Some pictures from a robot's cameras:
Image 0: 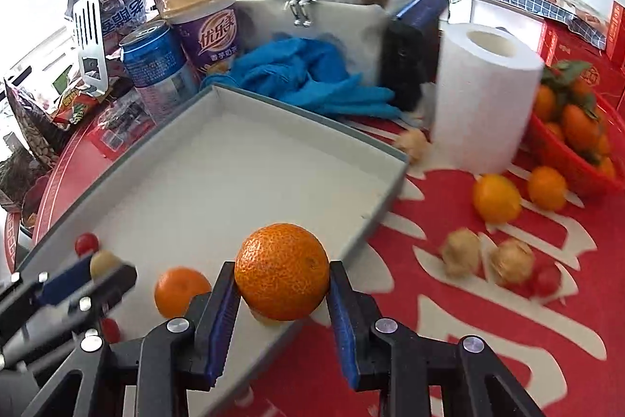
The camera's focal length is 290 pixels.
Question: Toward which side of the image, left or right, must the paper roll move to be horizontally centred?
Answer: left

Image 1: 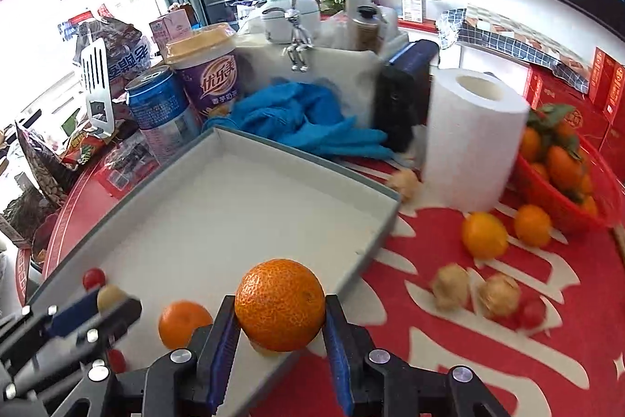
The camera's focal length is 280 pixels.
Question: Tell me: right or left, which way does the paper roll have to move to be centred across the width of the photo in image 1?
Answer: left

